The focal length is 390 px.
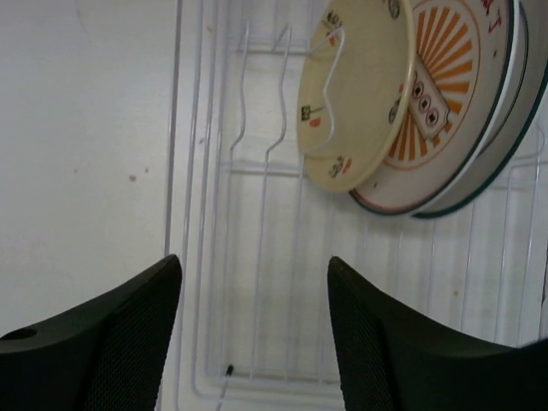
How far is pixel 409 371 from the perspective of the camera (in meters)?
0.059

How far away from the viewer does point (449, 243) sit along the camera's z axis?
0.360 m

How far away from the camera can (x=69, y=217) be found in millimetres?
371

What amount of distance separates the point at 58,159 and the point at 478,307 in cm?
42.1

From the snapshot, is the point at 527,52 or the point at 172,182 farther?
the point at 172,182

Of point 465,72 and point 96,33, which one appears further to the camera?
point 96,33

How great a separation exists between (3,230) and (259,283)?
25.4 cm

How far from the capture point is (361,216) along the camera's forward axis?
363mm

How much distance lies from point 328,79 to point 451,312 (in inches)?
9.46

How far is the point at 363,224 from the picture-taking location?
1.189 ft

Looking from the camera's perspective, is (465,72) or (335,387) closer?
(465,72)

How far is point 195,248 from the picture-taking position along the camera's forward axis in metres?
0.368

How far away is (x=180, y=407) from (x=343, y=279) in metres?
0.327

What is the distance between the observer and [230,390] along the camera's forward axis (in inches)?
14.49

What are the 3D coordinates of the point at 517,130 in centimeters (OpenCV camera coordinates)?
(12.0, -3.7, 19.3)

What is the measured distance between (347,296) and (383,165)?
20.2cm

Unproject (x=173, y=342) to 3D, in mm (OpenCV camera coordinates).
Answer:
(-97, 132, 368)

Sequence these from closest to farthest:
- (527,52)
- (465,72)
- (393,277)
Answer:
(527,52) < (465,72) < (393,277)

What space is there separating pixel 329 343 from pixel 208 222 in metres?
0.162

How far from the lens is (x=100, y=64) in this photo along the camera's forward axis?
1.214ft

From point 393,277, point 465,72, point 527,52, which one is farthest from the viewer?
point 393,277

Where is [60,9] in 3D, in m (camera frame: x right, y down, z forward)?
(-0.202, -0.185, 0.371)

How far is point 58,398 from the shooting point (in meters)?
0.061
